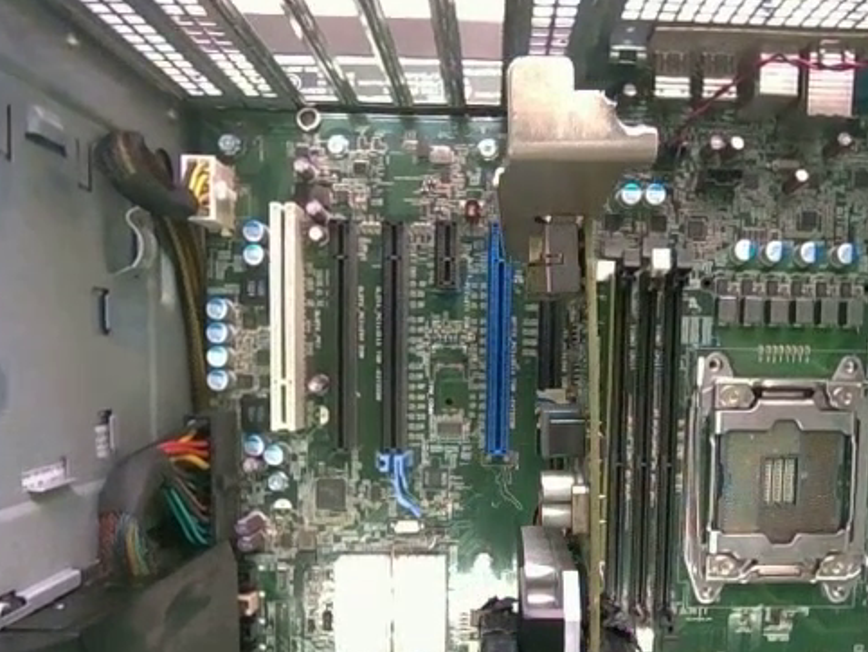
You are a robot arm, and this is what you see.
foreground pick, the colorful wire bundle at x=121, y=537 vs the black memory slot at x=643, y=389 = the colorful wire bundle
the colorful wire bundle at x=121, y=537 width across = 0.014 m
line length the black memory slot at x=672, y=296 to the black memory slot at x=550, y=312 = 0.048 m
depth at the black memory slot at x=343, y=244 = 0.274 m
